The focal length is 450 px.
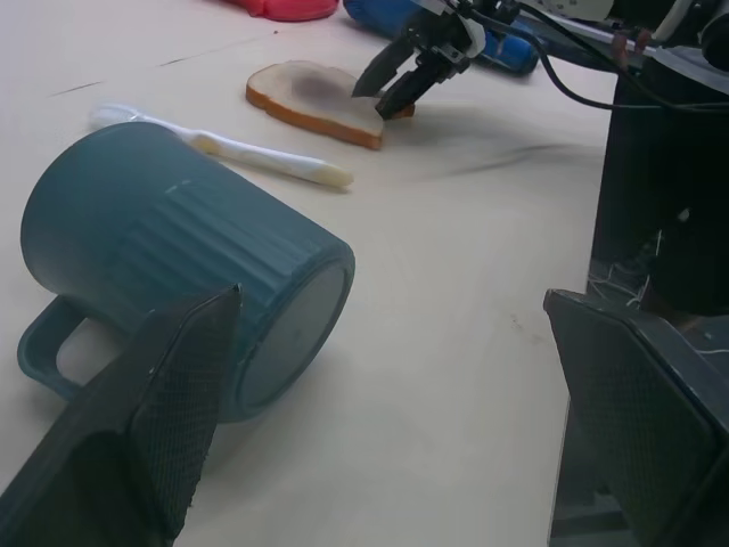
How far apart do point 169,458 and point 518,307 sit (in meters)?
0.217

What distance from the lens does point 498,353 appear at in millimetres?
222

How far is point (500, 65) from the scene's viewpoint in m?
0.530

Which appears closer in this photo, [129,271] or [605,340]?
[605,340]

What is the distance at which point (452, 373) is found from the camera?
0.208 m

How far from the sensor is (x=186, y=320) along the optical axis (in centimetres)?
7.4

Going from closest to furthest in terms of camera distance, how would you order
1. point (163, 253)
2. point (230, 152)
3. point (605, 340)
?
point (605, 340) → point (163, 253) → point (230, 152)

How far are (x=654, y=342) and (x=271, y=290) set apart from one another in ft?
0.319

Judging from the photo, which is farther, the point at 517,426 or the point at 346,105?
the point at 346,105

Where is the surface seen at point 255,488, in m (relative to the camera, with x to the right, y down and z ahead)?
(-0.038, 0.074, 0.154)

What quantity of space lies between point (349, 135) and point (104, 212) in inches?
9.17

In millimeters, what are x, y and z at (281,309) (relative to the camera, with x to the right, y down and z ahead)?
(-24, 10, 133)

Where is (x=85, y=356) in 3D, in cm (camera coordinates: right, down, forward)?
(-10.7, 3.1, 17.1)

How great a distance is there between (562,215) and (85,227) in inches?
11.76

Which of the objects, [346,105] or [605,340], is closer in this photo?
[605,340]

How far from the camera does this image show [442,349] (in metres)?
0.217

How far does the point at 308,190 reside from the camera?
28.7 cm

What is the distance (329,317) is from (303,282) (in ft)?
0.118

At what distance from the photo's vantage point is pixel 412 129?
378mm

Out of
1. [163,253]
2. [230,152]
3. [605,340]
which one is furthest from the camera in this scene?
[230,152]

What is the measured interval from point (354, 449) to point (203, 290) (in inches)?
3.41

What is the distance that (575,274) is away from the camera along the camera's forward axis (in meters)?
0.281

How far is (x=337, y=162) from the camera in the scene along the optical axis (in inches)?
12.63
